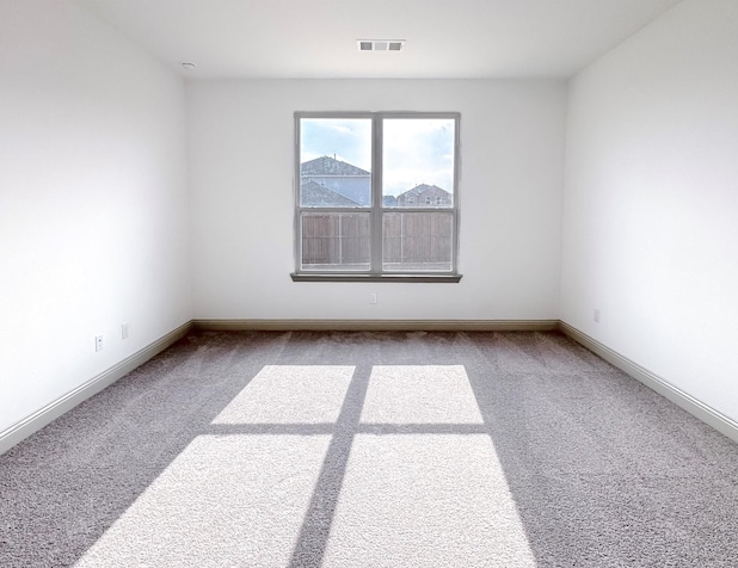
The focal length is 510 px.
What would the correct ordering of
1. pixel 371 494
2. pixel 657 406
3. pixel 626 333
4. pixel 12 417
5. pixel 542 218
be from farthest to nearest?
pixel 542 218 → pixel 626 333 → pixel 657 406 → pixel 12 417 → pixel 371 494

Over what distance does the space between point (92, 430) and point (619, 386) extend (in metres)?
3.43

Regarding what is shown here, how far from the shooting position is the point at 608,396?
3.42m

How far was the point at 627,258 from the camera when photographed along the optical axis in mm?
3950

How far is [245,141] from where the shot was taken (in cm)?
523

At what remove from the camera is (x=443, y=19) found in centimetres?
351

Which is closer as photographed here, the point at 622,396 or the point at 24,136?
the point at 24,136

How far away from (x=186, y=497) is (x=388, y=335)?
10.4ft

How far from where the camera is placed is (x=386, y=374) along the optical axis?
3.93 metres

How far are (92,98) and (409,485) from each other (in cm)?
316

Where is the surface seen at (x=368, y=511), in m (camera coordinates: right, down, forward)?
(0.00, 0.93, 2.07)

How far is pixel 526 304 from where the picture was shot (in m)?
5.35

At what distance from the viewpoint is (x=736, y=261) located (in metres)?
2.75

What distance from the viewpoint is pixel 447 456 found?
2567 millimetres

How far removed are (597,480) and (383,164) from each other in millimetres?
3783

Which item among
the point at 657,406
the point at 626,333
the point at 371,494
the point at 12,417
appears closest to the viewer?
the point at 371,494

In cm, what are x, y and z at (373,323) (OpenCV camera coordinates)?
(4, 42, 538)

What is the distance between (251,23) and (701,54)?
9.45 ft

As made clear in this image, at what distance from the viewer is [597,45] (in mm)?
4057

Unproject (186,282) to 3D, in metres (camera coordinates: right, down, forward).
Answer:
(-1.85, -0.02, 5.22)

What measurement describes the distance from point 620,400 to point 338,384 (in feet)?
6.25

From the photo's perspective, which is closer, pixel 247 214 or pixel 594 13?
pixel 594 13

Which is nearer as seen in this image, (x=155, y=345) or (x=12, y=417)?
(x=12, y=417)
